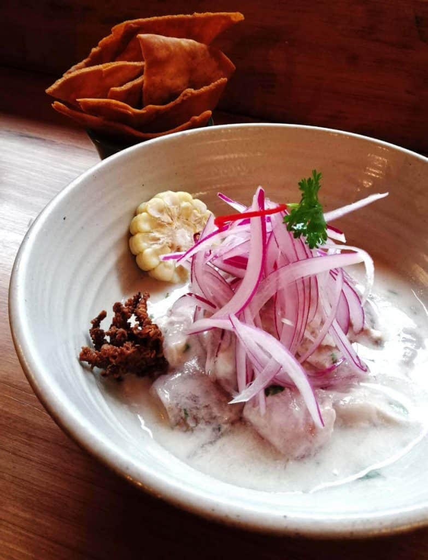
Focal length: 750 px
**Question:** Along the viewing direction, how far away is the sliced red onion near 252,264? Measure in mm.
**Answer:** 353

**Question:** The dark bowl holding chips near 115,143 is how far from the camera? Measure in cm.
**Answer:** 45.2

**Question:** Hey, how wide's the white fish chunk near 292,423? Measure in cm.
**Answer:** 2.9

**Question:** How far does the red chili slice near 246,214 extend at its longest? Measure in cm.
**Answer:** 3.5

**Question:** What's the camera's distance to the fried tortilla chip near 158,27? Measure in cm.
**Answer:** 45.8

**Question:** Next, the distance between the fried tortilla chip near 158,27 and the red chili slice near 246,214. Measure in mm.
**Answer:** 170

